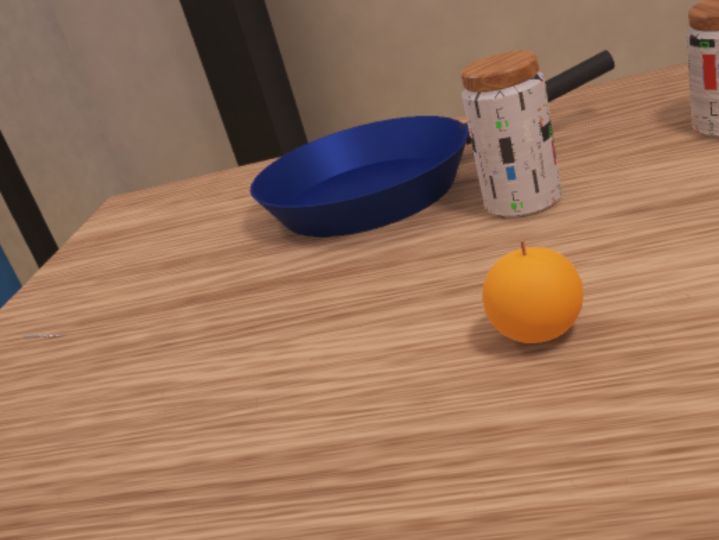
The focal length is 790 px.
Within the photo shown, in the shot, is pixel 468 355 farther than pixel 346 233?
No

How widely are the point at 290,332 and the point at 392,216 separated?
19.1 centimetres

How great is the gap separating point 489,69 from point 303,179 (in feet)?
1.04

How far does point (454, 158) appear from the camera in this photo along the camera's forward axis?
781 mm

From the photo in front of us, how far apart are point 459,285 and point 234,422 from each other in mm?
210

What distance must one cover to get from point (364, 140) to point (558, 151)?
235 mm

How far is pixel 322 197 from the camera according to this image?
88.7 cm

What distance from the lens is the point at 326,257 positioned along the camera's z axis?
0.75m

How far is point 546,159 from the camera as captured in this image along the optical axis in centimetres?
68.9

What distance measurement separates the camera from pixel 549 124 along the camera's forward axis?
687 millimetres

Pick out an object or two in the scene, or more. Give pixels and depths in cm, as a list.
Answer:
- pan (379, 168): 92.4 cm
- jar (512, 134): 67.1 cm

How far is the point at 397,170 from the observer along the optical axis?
2.947 feet

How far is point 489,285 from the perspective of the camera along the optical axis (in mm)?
517

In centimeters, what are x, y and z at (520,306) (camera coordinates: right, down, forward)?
(10.2, 2.3, 49.9)

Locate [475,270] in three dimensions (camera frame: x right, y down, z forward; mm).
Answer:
(95, 0, 647)

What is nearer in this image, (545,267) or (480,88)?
(545,267)

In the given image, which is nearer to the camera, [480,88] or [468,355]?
[468,355]

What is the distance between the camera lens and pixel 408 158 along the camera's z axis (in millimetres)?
926
